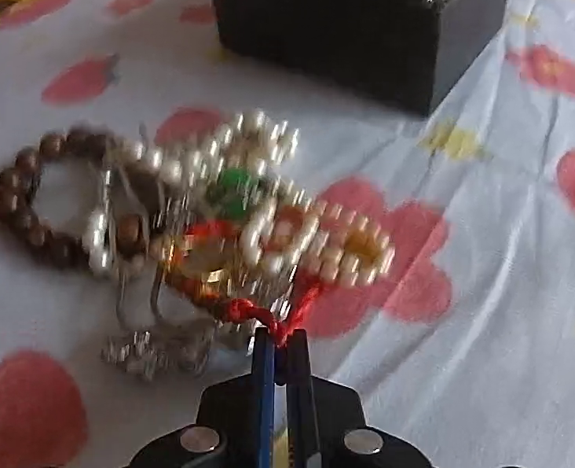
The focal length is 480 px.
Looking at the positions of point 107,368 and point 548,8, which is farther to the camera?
point 548,8

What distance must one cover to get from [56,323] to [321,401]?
0.336 ft

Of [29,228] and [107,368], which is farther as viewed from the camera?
[29,228]

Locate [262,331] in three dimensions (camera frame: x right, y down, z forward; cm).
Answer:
(-0.6, 2.5, 12.1)

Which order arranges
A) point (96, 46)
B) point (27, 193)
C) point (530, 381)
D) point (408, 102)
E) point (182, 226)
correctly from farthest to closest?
point (96, 46) → point (408, 102) → point (27, 193) → point (182, 226) → point (530, 381)

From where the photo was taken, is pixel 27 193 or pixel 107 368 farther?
pixel 27 193

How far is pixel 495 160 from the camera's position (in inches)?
7.46

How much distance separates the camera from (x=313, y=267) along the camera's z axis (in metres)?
0.150

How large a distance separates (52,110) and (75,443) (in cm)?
18.6

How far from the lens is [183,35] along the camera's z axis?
0.929 ft

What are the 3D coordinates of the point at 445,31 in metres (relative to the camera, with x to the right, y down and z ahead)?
(0.065, -0.083, 0.179)

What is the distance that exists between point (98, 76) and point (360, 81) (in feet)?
0.500

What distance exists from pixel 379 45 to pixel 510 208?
0.290ft

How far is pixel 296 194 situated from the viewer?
17.4 centimetres

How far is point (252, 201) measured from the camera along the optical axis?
0.165m

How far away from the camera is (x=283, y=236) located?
0.157 meters

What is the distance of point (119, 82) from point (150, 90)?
2.6 centimetres

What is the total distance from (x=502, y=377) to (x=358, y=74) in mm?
148

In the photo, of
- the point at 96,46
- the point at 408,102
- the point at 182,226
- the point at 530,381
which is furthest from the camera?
the point at 96,46

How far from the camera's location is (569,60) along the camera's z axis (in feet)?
0.810

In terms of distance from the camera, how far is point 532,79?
23.1cm

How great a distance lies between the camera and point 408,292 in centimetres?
15.1

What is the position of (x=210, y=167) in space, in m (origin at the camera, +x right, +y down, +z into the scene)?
(-0.028, -0.024, 0.176)
